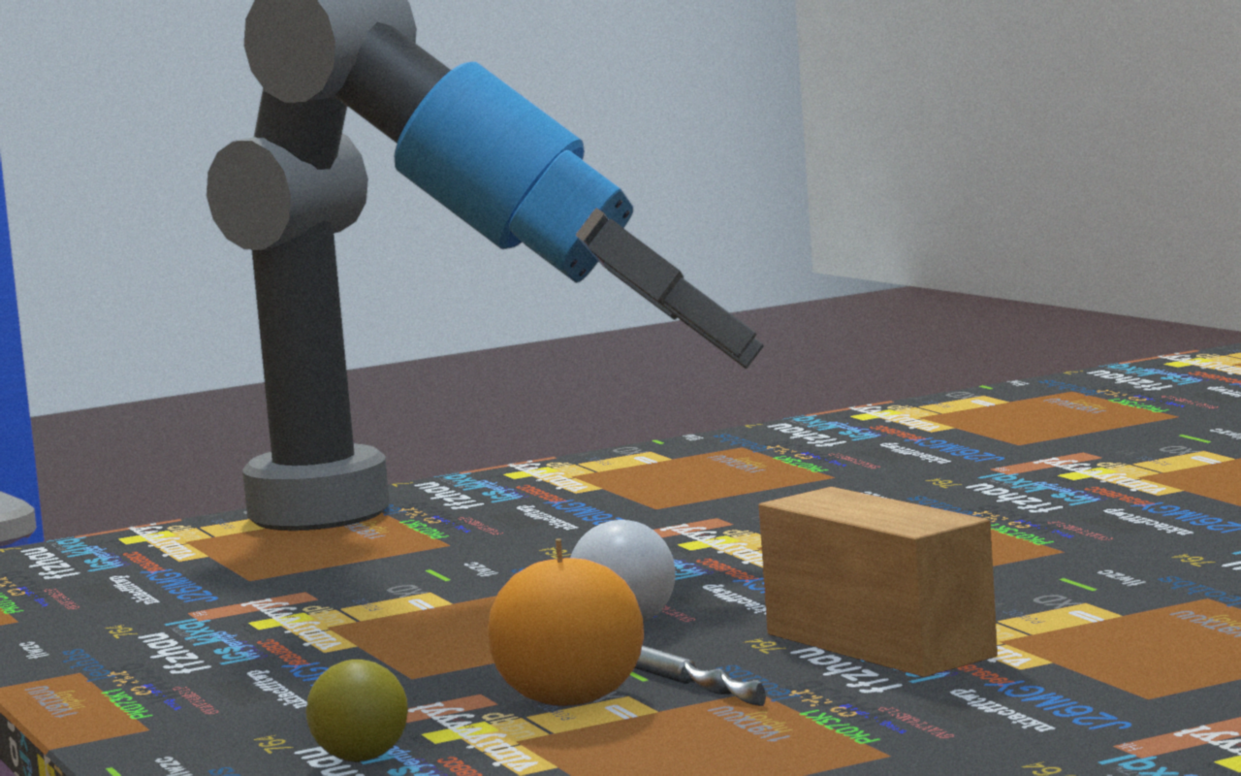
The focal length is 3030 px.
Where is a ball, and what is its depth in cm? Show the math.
Position in the image: (357, 710)
Edge pixels: (347, 761), (366, 660)
Size in pixels = √((366 − 347)² + (761 − 660)²) = 103 px
True size ≈ 4.2 cm
Depth = focal length × true size ÷ size in pixels = 3030 × 4.2 ÷ 103 = 123.6 cm
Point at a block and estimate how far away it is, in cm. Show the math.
Position in the image: (879, 580)
Edge pixels: (861, 660), (894, 499)
Size in pixels = √((894 − 861)² + (660 − 499)²) = 164 px
True size ≈ 7.6 cm
Depth = focal length × true size ÷ size in pixels = 3030 × 7.6 ÷ 164 = 140.4 cm
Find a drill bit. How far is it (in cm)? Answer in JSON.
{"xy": [702, 678], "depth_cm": 133.8}
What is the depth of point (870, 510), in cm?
138.3
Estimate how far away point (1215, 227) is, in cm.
584.9
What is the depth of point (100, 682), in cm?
143.3
